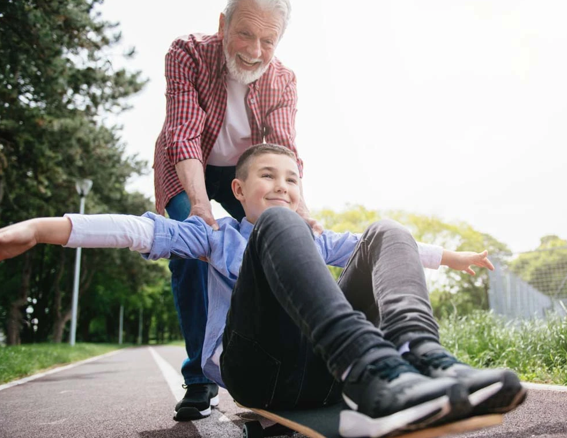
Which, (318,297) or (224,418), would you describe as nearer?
(318,297)

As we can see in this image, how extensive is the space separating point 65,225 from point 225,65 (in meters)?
1.73

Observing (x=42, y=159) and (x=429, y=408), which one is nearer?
(x=429, y=408)

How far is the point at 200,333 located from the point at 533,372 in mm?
3194

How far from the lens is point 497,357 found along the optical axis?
5233 mm

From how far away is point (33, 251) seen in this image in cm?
2265

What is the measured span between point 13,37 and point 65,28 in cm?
111

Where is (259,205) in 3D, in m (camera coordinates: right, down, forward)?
(-0.12, -0.06, 2.37)

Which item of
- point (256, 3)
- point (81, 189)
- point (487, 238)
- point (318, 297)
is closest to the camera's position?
point (318, 297)

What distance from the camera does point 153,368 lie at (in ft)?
29.2

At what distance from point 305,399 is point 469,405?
2.73 ft

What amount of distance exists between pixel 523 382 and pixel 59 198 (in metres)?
16.2

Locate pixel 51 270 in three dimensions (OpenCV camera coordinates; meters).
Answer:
(-12.70, 2.83, 27.21)

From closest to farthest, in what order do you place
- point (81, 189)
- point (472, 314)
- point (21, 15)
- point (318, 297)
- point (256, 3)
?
point (318, 297), point (256, 3), point (472, 314), point (21, 15), point (81, 189)

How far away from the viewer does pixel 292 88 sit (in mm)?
3447

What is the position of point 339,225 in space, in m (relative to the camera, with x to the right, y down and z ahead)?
(3.95, 0.43, 35.10)

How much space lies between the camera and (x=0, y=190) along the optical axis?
13498 millimetres

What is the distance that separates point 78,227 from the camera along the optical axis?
71.9 inches

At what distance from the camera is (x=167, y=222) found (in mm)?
2066

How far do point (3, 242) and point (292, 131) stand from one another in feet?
6.80

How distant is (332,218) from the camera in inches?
1434

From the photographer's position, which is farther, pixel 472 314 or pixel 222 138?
pixel 472 314

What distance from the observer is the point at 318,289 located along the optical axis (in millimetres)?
1496
